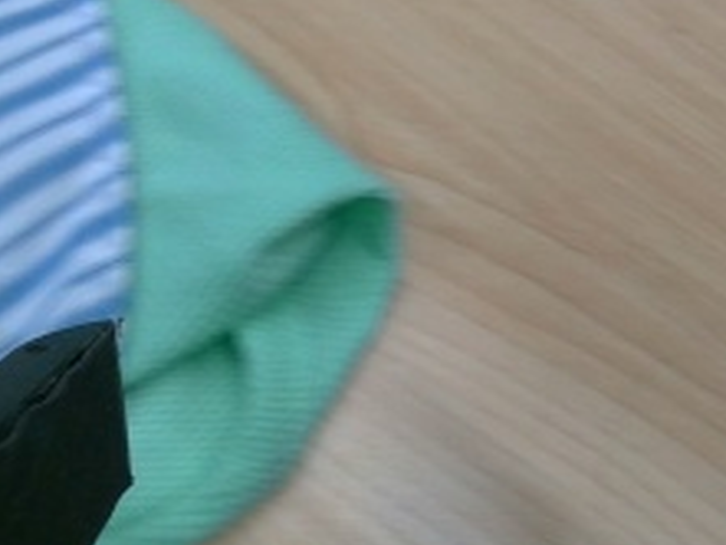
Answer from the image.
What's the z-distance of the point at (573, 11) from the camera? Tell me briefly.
0.210m, roughly.
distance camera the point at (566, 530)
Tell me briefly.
That's 0.142m.
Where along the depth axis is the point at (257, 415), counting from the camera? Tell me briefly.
0.145m.
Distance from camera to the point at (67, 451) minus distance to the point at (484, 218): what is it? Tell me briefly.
Roughly -0.099m.
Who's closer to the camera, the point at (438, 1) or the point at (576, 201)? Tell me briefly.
Should be the point at (576, 201).
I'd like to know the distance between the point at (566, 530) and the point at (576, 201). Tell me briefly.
The distance is about 0.080m.
